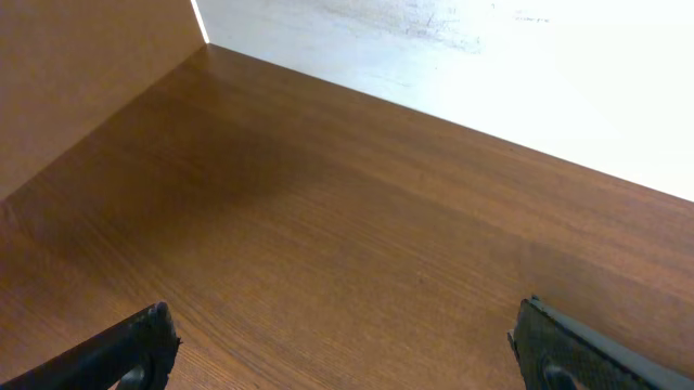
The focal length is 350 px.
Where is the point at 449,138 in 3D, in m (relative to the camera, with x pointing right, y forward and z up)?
(0.149, 0.518, 0.085)

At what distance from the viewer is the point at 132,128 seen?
0.540 meters

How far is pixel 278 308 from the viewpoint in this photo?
375mm

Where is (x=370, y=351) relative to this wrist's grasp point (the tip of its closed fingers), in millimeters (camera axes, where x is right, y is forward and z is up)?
(23, 253, -121)

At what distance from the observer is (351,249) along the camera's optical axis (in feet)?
1.361

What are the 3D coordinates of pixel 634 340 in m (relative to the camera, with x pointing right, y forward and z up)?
(0.289, 0.351, -0.146)

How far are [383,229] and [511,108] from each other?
0.795 feet

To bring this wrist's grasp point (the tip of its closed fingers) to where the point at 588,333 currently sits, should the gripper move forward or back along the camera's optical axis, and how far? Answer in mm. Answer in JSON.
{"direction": "back", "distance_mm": 22}

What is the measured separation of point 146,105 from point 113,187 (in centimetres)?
16.8

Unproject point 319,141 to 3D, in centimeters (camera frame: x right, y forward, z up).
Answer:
(-4.2, 51.7, 8.0)

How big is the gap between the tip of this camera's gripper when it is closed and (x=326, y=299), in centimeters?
29.6

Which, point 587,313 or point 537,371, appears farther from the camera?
point 587,313

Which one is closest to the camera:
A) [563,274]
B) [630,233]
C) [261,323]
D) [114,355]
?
[114,355]

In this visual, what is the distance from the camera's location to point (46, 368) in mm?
61

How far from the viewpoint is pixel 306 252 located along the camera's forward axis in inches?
16.24

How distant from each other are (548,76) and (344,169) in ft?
0.905

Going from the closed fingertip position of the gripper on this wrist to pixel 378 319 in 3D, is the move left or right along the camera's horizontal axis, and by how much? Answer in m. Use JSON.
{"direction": "right", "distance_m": 0.033}

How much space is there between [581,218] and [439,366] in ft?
0.863

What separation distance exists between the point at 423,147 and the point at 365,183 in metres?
0.106

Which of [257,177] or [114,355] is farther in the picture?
[257,177]

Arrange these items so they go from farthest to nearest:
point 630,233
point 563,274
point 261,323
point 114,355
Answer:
point 630,233
point 563,274
point 261,323
point 114,355

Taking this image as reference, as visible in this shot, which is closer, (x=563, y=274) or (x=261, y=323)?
(x=261, y=323)

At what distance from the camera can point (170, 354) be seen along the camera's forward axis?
93 mm

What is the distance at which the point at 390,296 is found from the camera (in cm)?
38.2

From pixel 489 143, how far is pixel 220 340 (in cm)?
43.1

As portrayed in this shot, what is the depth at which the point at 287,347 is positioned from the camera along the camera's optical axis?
35.2cm

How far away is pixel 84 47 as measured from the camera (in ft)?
1.587
